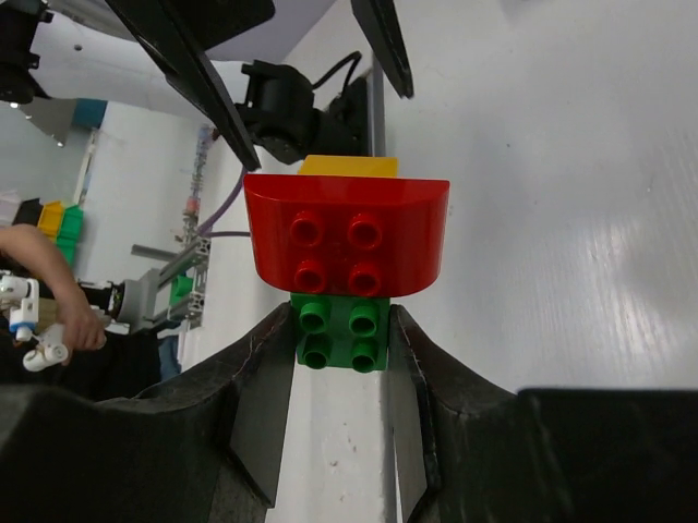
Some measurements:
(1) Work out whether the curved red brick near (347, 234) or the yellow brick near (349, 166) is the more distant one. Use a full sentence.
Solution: In terms of distance to the camera, between the curved red brick near (347, 234) and the yellow brick near (349, 166) the larger belongs to the yellow brick.
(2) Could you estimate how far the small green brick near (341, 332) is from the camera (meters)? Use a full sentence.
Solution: From the lens, the small green brick near (341, 332) is about 0.140 meters away.
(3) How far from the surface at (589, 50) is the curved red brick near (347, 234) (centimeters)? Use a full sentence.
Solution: A string stretched from the curved red brick near (347, 234) to the surface at (589, 50) would measure 31.2 centimeters.
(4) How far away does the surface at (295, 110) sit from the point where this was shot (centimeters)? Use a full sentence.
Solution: The surface at (295, 110) appears at a camera distance of 44.7 centimeters.
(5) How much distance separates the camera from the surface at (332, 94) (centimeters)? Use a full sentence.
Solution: Measured from the camera, the surface at (332, 94) is 61.3 centimeters away.
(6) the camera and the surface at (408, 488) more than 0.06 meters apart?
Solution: yes
